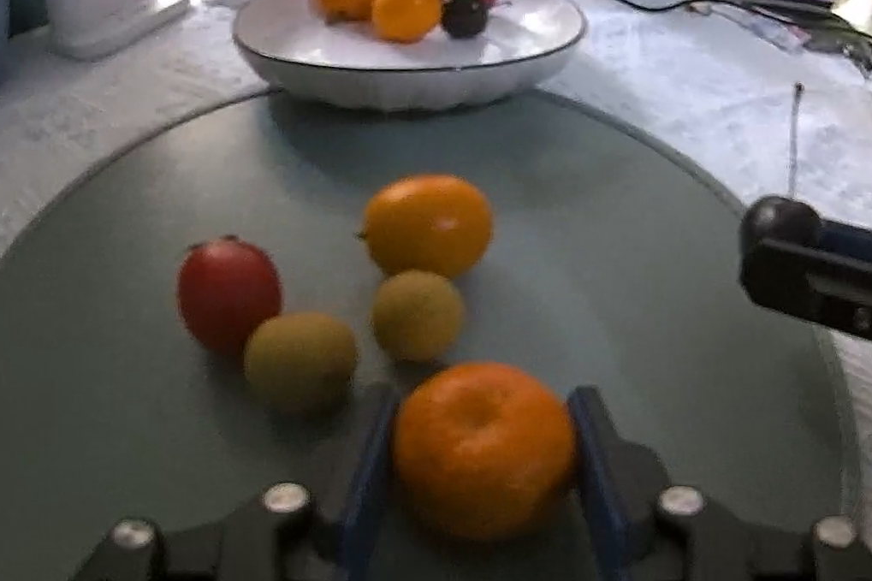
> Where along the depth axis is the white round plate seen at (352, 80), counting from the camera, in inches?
7 inches, roughly.
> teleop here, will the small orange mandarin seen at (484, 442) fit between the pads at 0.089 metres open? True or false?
True
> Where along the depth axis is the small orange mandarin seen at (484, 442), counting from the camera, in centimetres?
Maybe 9 centimetres.
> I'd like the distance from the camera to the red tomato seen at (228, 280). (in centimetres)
The camera is 12 centimetres from the red tomato seen at (228, 280).
